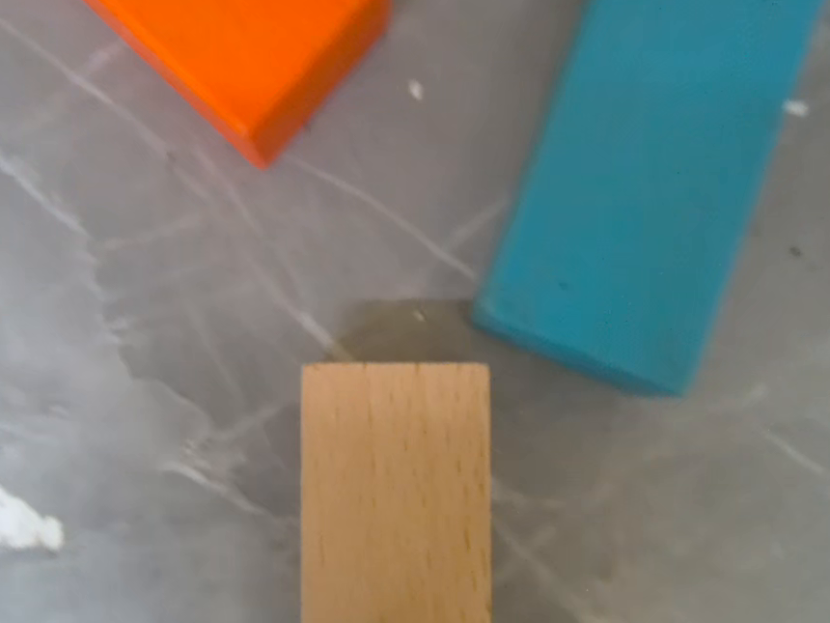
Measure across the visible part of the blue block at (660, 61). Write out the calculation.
Physical size ~ 2.9 cm
Edge pixels: (579, 31), (781, 105)
Size in pixels = sqrt((781 - 579)**2 + (105 - 31)**2) = 215 px
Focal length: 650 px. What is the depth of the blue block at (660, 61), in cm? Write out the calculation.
Depth = focal length * physical size / size in pixels = 650 * 2.9 / 215 = 8.8 cm
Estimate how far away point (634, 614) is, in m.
0.10
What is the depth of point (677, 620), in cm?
10.2
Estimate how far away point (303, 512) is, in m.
0.08
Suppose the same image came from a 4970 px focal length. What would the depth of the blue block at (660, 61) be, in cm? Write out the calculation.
Depth = focal length * physical size / size in pixels = 4970 * 2.9 / 215 = 67.0 cm
